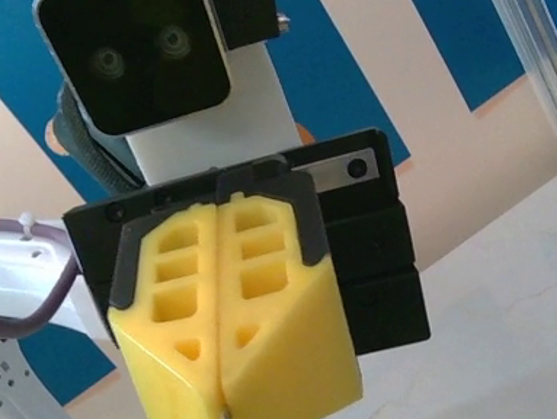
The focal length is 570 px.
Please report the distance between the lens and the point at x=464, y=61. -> ~840mm.
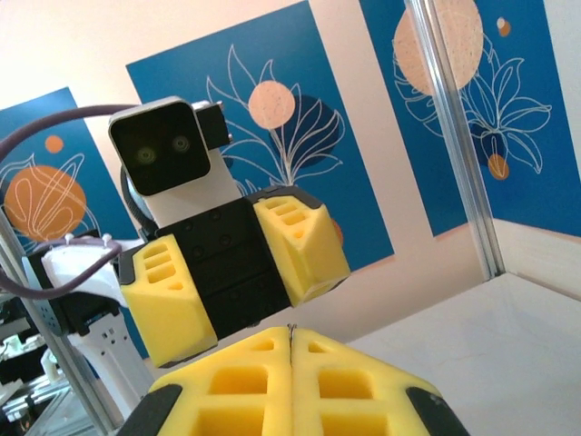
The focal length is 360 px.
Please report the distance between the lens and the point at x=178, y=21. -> ~731mm.
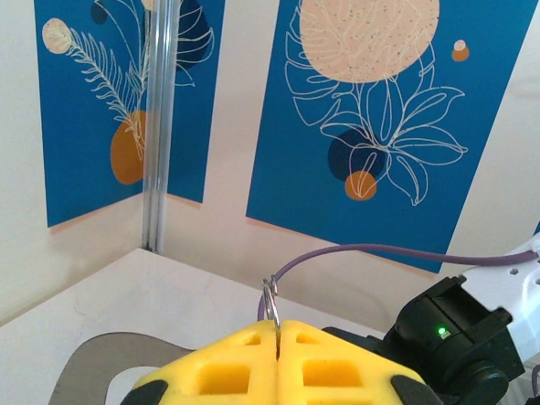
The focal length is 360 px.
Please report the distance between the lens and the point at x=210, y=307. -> ~689mm.
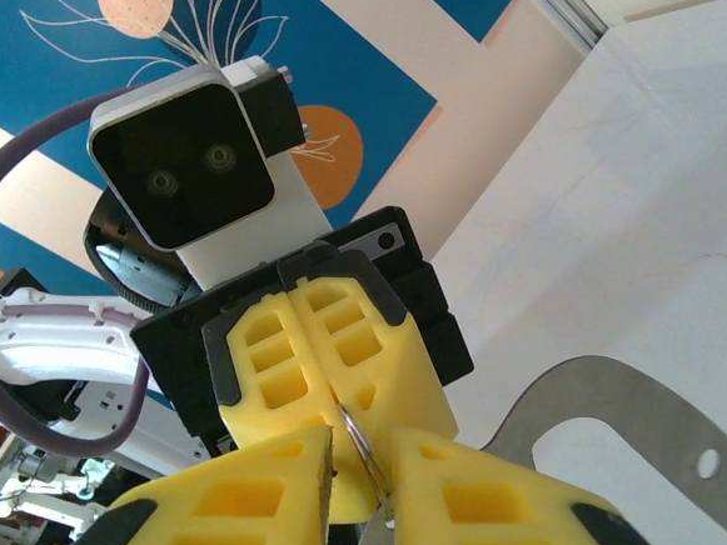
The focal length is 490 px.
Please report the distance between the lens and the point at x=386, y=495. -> ~92mm.
